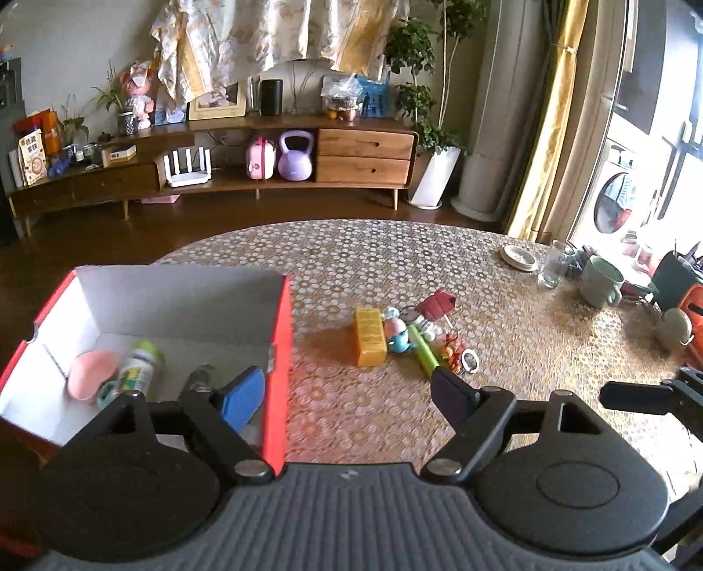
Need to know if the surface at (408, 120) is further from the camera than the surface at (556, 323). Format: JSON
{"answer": true}
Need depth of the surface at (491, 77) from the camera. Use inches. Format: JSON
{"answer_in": 54.6}
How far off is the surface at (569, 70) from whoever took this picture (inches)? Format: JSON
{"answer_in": 43.5}
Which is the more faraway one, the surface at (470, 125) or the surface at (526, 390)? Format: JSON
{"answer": "surface at (470, 125)"}
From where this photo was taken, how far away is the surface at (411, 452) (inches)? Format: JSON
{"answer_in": 11.6}
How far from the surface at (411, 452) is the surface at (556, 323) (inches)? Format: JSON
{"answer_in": 13.7}
